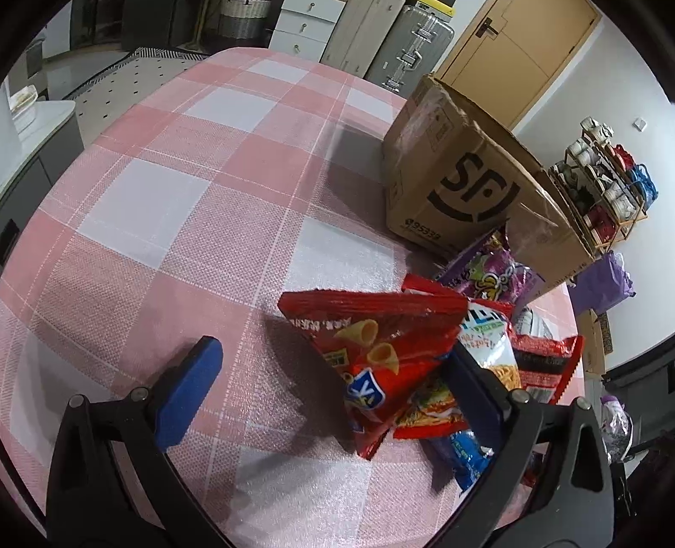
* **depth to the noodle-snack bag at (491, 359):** 126mm
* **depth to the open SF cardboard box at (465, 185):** 175mm
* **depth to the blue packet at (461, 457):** 136mm
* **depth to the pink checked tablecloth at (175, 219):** 166mm
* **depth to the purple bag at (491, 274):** 184mm
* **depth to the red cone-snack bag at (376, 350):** 112mm
